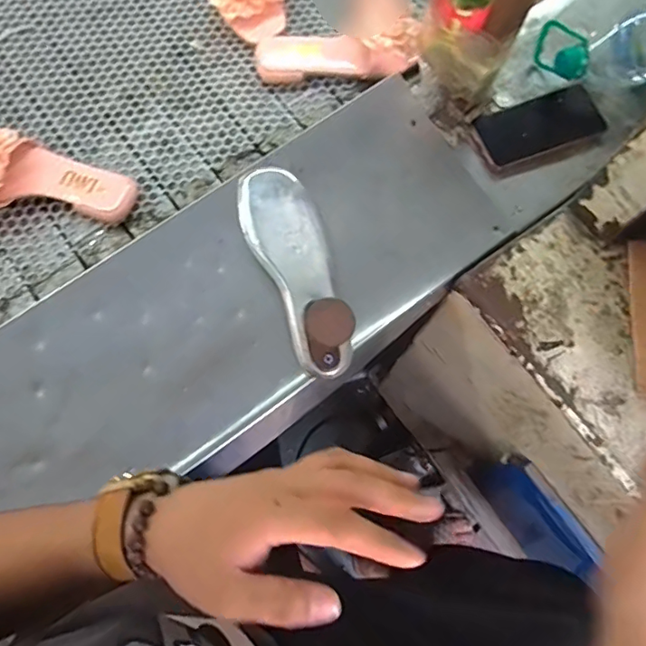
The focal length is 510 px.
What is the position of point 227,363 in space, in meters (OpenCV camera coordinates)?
(-0.104, 0.044, 0.562)

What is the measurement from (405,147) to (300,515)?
0.475 m

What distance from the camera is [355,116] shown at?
61.2 centimetres

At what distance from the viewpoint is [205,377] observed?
0.557 m

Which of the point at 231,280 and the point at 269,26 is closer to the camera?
the point at 231,280

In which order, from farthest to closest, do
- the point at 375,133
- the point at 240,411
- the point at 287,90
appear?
the point at 287,90
the point at 375,133
the point at 240,411

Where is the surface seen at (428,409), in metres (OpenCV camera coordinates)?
(0.202, 0.165, 0.982)

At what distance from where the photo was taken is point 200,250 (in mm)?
573

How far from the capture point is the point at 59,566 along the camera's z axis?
0.347m

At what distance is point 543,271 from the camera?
0.589 metres

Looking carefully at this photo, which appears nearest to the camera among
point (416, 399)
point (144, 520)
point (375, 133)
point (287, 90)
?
point (144, 520)

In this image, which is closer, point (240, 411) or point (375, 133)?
point (240, 411)

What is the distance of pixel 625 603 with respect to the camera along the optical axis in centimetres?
30.2

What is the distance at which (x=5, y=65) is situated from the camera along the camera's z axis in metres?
0.688

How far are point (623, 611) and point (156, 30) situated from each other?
0.825 meters

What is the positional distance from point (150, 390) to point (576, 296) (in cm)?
48.4

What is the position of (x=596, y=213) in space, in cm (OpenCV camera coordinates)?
(30.6, -12.2, 57.5)

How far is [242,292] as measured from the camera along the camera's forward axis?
57.4 centimetres

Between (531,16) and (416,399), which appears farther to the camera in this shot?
(416,399)

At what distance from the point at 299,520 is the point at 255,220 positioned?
0.367m

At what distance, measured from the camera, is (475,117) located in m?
0.644

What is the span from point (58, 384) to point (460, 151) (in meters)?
0.541

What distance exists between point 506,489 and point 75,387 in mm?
981
